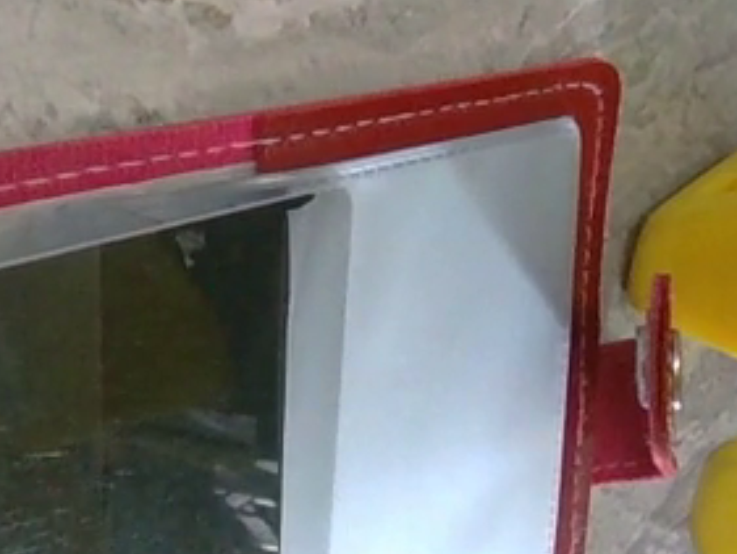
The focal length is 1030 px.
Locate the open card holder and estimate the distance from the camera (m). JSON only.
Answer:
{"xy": [35, 179], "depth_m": 0.086}

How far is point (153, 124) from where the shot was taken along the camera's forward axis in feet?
0.309

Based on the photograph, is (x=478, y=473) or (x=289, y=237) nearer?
(x=289, y=237)

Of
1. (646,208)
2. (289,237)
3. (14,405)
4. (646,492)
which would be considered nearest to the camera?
(14,405)

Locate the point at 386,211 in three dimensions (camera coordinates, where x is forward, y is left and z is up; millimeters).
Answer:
(107, -2, 7)

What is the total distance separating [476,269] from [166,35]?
0.151 feet

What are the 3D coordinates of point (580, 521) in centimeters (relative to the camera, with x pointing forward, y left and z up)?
(15.9, -3.1, -3.7)

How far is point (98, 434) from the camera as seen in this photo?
0.079 m

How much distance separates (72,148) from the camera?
8.8cm

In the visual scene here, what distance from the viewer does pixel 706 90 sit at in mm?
161

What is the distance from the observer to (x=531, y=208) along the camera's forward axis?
0.414 feet

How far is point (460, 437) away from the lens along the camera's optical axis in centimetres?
12.5

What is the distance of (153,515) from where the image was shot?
85 millimetres

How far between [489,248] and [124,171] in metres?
0.047

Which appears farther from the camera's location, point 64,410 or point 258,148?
point 258,148

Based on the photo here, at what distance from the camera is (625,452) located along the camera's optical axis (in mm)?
155

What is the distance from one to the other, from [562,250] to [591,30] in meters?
0.029

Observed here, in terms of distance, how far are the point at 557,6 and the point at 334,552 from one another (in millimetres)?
71
